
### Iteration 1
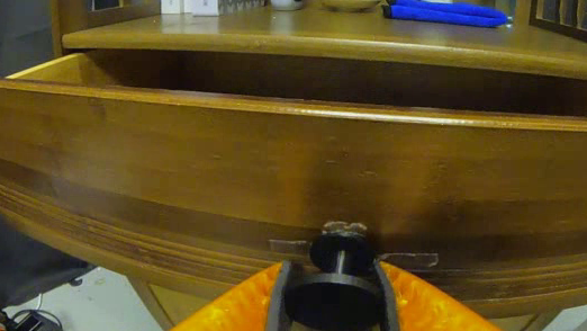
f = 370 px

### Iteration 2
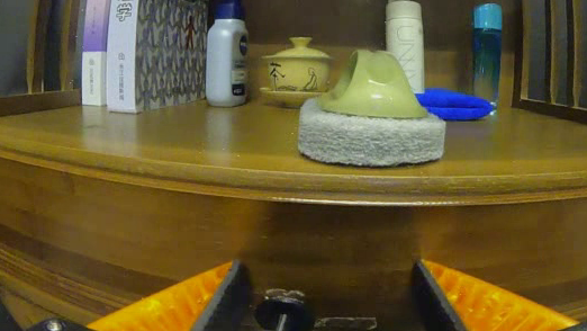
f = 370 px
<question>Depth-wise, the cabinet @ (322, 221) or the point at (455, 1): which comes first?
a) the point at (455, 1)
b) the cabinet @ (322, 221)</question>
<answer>b</answer>
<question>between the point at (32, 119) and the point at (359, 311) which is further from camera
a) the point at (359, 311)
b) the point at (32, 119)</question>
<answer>b</answer>
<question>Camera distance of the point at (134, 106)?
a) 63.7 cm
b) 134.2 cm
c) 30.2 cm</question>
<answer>c</answer>
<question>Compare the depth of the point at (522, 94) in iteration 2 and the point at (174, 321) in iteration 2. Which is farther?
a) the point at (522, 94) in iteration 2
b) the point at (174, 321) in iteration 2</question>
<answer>a</answer>
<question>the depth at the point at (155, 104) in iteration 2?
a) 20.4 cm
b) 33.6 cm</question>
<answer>b</answer>
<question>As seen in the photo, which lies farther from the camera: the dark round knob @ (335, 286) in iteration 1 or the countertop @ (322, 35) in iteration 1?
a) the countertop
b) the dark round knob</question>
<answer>a</answer>
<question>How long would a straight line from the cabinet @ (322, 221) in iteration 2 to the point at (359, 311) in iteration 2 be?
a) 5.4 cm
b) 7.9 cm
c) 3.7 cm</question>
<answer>a</answer>
